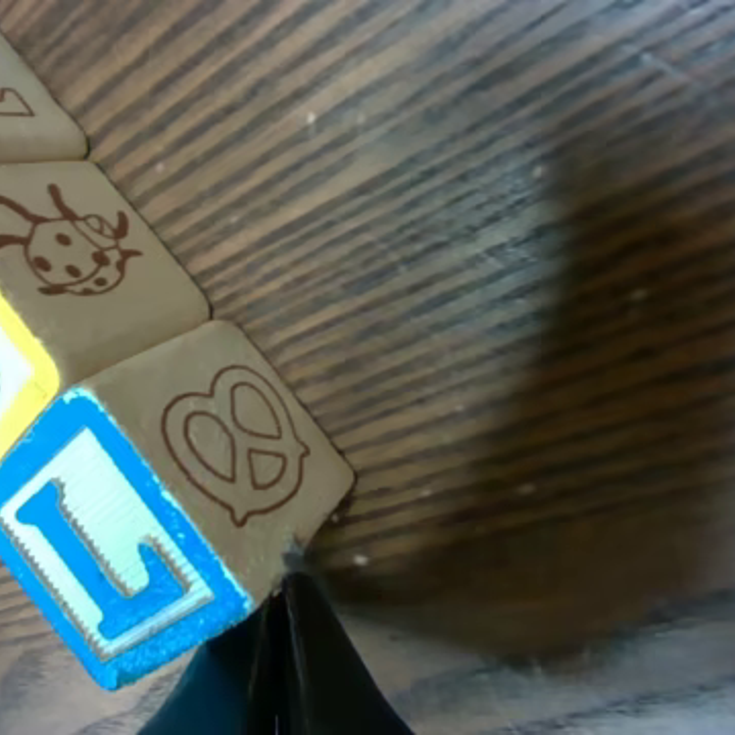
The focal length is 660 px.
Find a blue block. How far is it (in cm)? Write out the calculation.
Location: (96, 540)
Edges: (21, 442), (181, 651)
Span in the image = sqrt((181 - 21)^2 + (651 - 442)^2) = 263 px
True span: about 2.9 cm
Distance from the camera = focal length * true span / span in the image = 660 * 2.9 / 263 = 7.3 cm
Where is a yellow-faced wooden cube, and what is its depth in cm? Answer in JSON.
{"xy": [15, 284], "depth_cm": 7.1}
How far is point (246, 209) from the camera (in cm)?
8.8
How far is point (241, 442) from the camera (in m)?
0.080
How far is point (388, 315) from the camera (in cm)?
8.4
